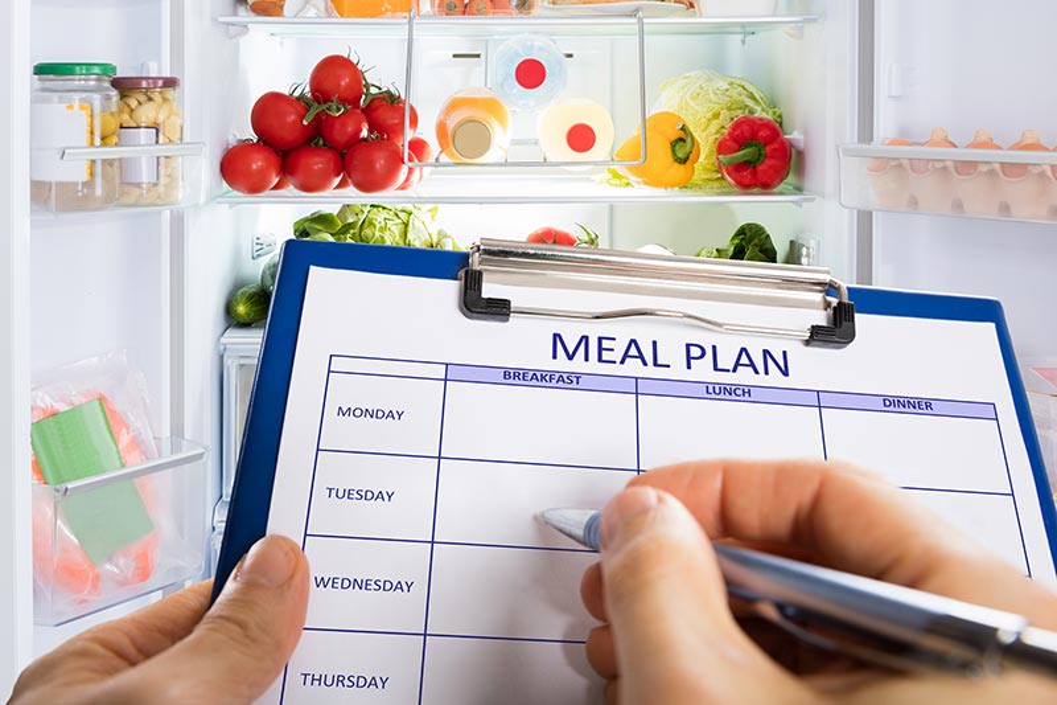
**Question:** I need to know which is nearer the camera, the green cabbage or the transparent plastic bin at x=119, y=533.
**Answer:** the transparent plastic bin

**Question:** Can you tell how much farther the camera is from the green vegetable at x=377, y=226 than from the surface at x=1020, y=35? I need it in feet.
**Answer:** about 1.3 ft

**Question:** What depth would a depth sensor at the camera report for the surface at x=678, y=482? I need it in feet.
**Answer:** about 2.8 ft

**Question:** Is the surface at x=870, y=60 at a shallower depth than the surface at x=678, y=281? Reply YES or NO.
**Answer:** NO

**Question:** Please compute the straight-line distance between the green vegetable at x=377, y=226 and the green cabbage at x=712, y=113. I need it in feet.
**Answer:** about 1.3 ft

